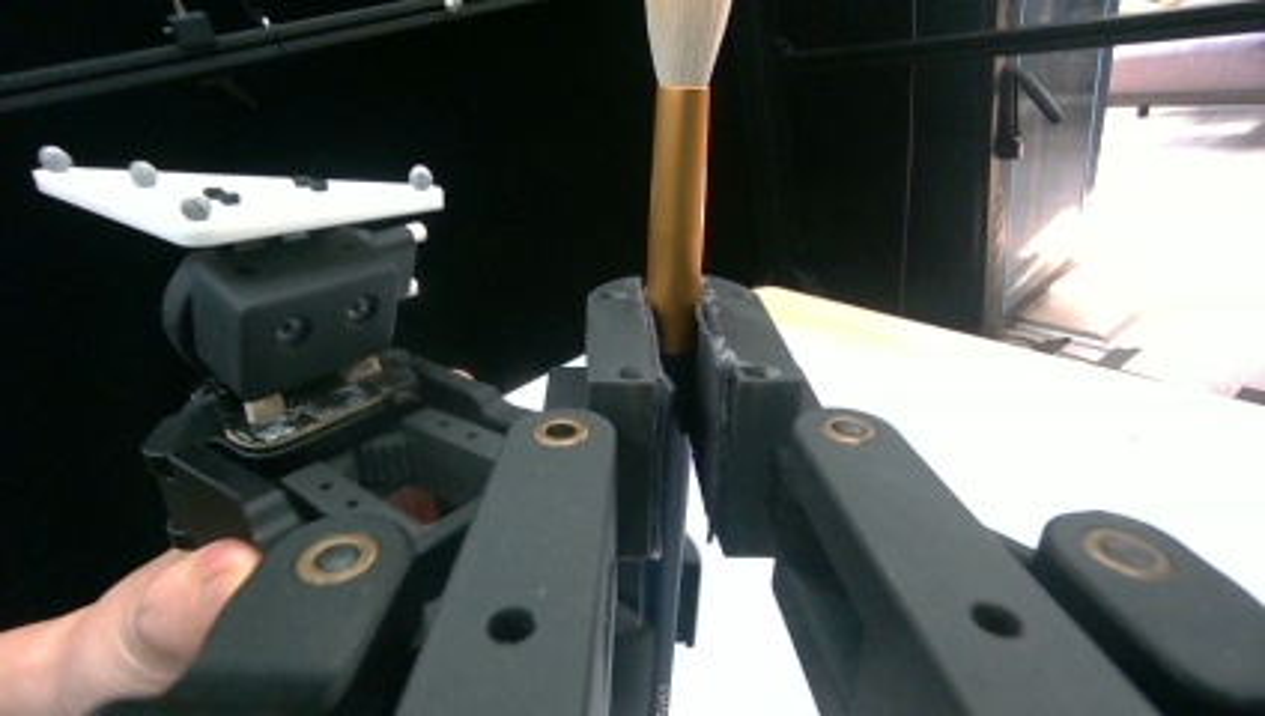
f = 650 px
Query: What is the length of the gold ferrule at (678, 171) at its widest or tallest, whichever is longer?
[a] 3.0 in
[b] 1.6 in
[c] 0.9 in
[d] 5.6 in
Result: [b] 1.6 in
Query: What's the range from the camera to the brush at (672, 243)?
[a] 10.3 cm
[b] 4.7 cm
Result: [a] 10.3 cm
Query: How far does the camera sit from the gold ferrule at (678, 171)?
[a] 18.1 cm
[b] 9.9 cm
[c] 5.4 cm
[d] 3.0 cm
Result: [b] 9.9 cm
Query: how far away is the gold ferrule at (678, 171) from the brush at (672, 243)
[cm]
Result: 1.1 cm
